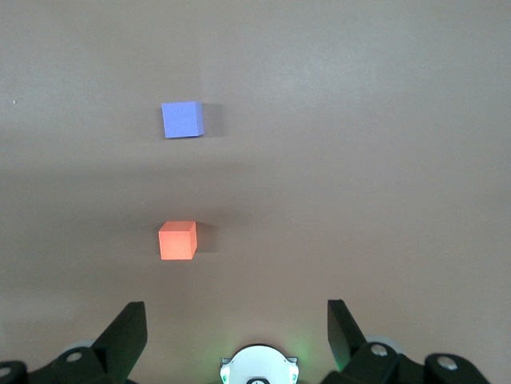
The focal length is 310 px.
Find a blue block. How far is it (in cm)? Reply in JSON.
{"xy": [184, 122], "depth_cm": 54.8}
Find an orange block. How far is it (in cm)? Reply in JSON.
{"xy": [178, 235], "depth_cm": 60.5}
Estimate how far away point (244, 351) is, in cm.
72.5
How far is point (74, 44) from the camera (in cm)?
57.0
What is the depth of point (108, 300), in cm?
70.7
